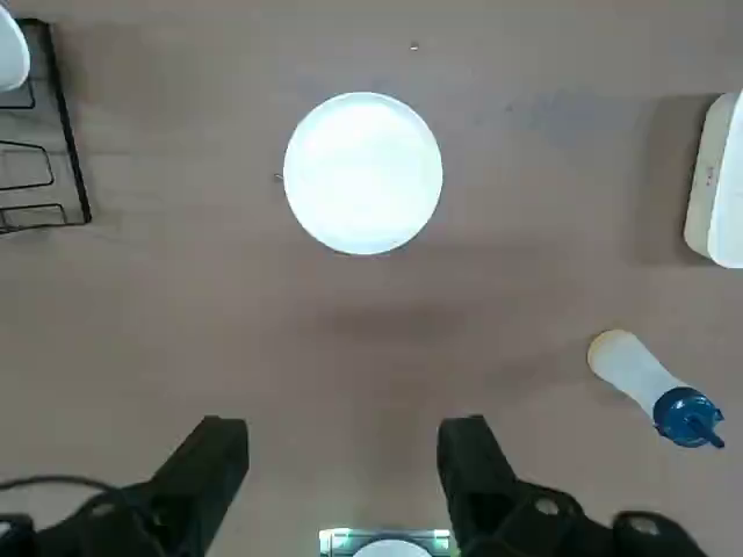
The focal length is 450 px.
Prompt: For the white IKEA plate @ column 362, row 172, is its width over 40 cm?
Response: Nope

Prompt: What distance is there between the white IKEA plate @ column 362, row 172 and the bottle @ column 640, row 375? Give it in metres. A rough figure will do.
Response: Approx. 0.39 m

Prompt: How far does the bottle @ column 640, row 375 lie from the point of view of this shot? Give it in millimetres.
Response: Approx. 494 mm

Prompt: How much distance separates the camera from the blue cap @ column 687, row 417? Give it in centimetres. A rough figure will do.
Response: Approx. 44 cm

